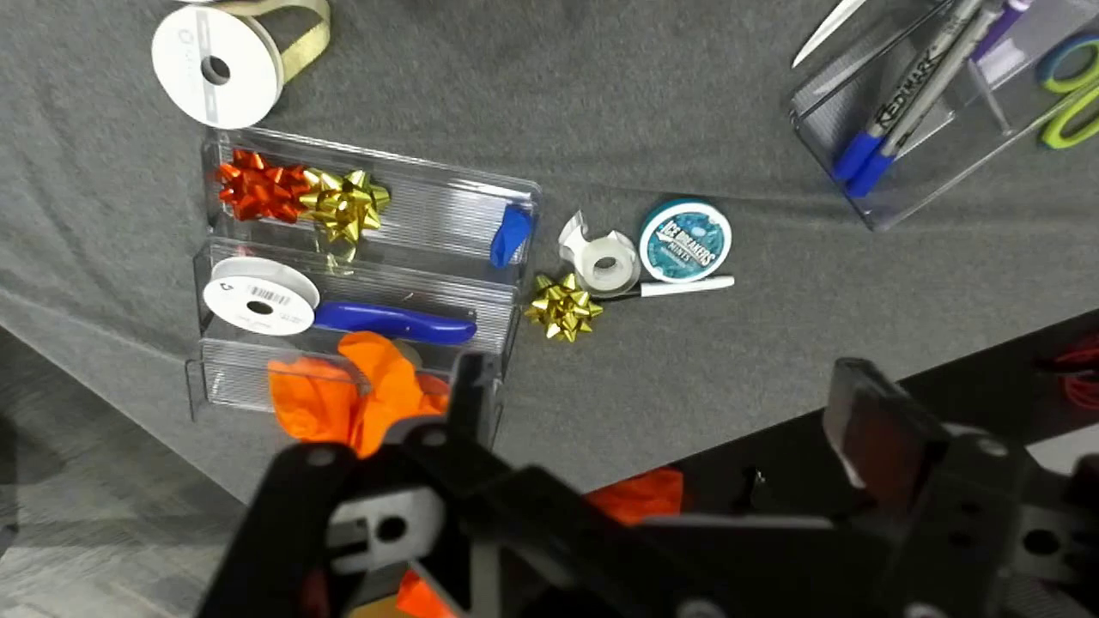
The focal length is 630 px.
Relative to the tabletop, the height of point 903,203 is 29 millimetres.
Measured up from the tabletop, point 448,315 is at 27 millimetres.
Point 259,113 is 20 millimetres above the tabletop.
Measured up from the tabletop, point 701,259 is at 18 millimetres.
